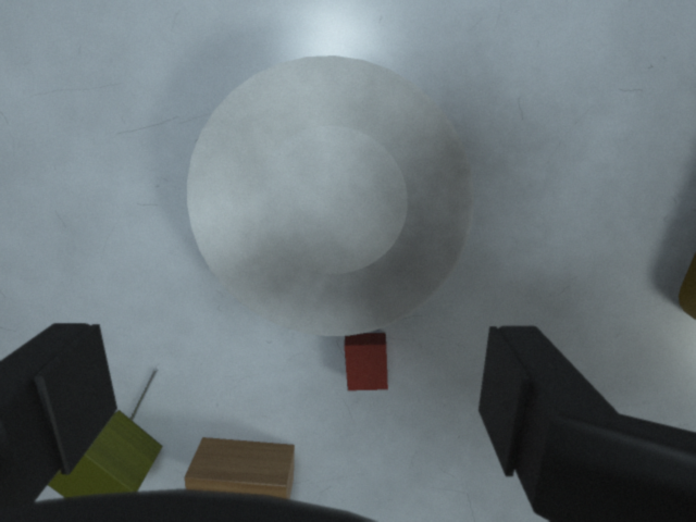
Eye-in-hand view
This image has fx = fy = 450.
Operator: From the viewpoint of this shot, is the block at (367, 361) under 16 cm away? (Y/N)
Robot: N.
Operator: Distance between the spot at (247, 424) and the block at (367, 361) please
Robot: 12.1 cm.
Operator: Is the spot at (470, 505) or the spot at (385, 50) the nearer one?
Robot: The spot at (385, 50).
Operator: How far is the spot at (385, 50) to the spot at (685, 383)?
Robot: 31.6 cm.
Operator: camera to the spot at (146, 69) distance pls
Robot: 26.1 cm.
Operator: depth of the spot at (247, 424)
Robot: 35.7 cm.
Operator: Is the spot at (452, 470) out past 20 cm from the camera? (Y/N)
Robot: Y.
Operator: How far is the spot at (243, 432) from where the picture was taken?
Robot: 36.1 cm.
